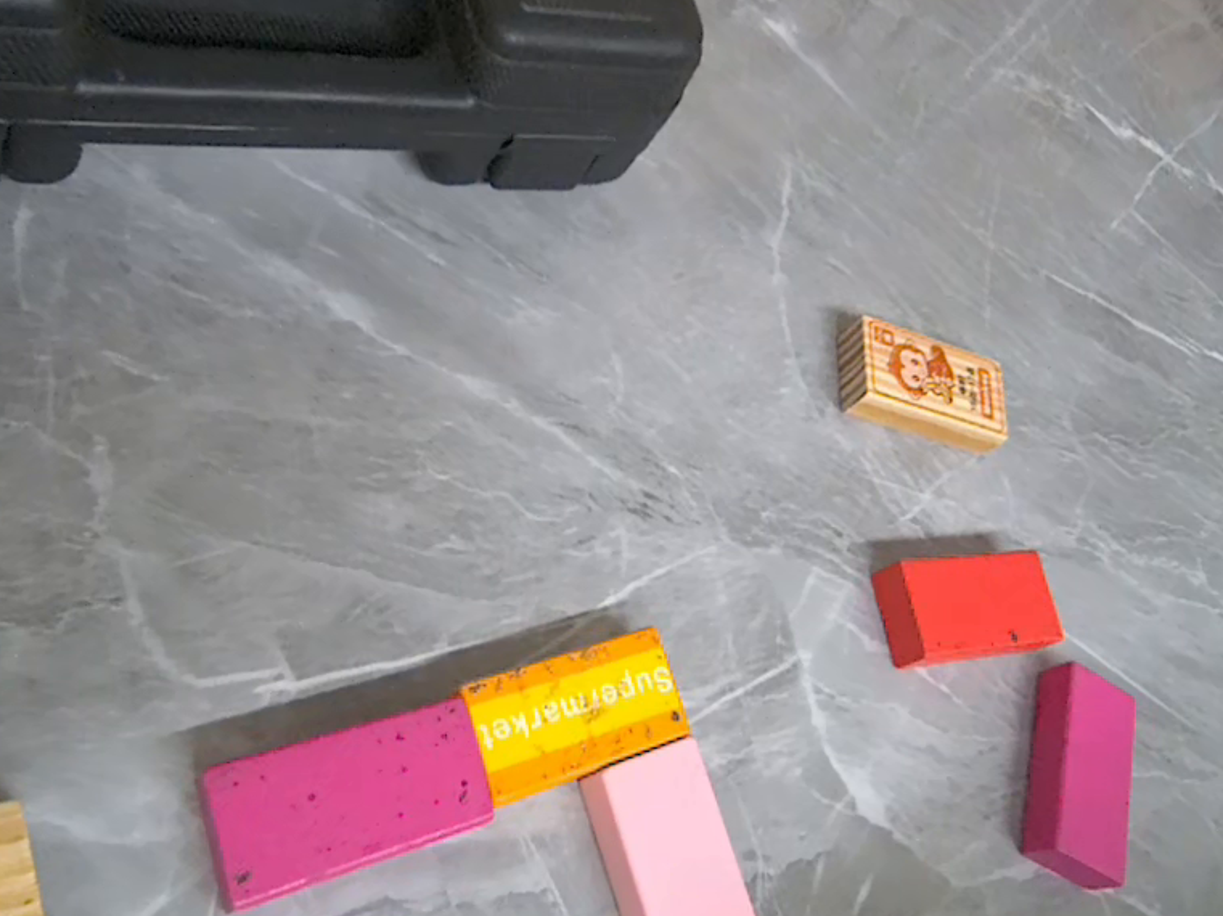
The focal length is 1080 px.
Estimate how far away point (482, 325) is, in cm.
31.2
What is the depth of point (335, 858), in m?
0.233
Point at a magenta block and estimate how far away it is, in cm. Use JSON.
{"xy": [344, 804], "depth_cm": 23.7}
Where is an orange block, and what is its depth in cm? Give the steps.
Location: (576, 712)
Edge pixels: (481, 748), (674, 681)
Size in pixels = √((674 - 481)² + (748 - 681)²) = 204 px
Real size ≈ 5.4 cm
Distance = focal length × real size / size in pixels = 1080 × 5.4 / 204 = 28.6 cm
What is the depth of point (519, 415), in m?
0.308
